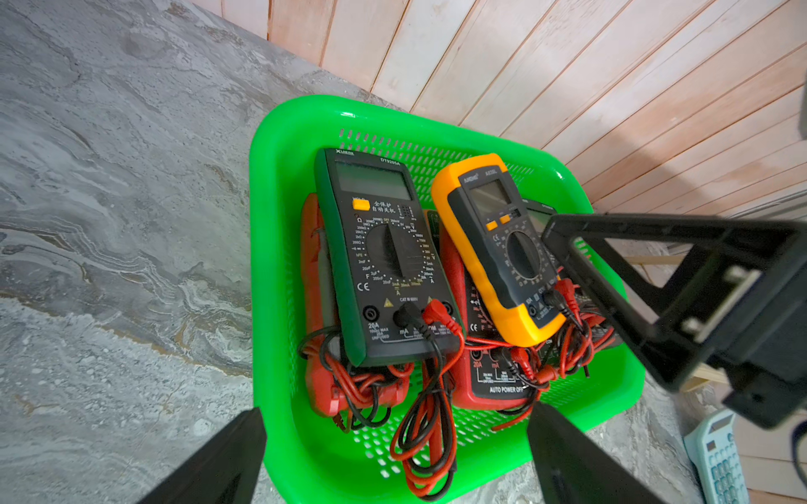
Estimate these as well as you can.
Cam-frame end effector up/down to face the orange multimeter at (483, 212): up
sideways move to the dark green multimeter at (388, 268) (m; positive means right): -0.006
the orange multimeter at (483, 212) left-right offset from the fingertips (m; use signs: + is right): +0.065
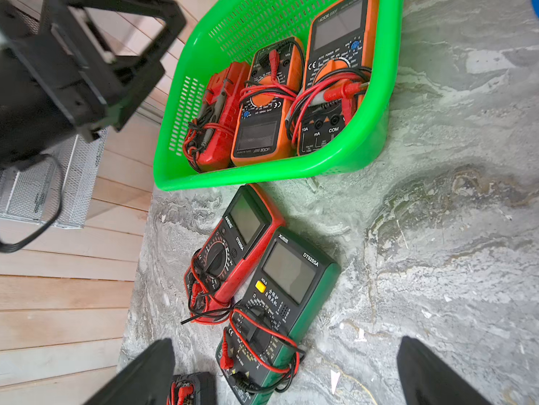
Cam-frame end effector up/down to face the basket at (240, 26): up
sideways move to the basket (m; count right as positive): -0.078
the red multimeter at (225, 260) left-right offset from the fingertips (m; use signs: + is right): -0.086
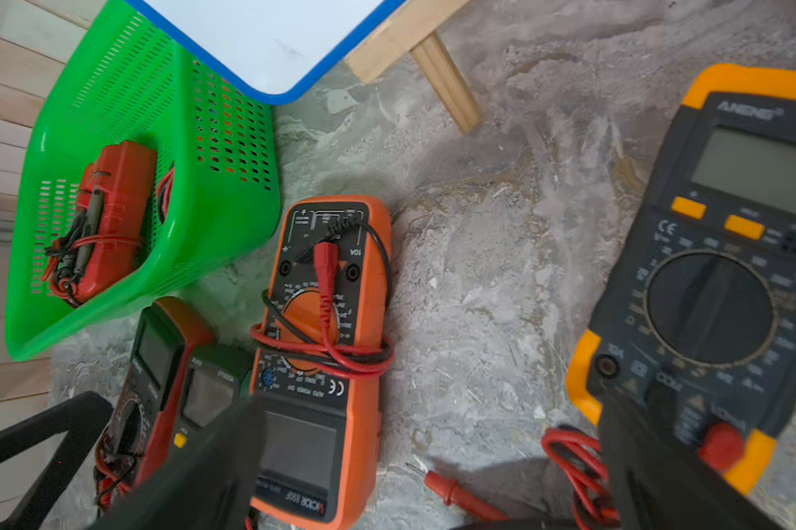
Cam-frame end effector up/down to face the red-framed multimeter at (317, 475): down
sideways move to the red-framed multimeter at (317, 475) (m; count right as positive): -0.065
